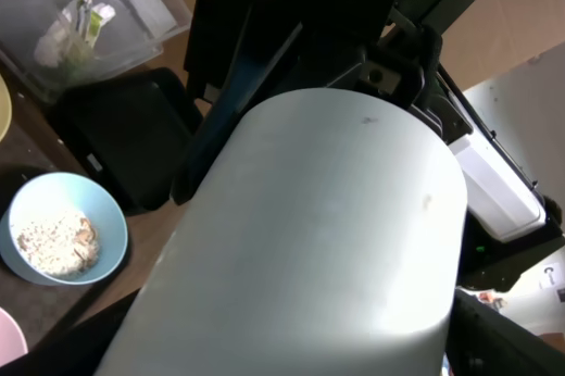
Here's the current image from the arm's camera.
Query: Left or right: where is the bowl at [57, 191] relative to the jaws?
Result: Left.
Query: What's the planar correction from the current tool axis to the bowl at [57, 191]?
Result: Left: 10.3 inches; down: 4.1 inches.
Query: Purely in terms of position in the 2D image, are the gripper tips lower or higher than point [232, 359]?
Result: Higher.
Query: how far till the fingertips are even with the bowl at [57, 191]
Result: 10.2 inches.
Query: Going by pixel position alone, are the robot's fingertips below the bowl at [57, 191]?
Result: Yes.
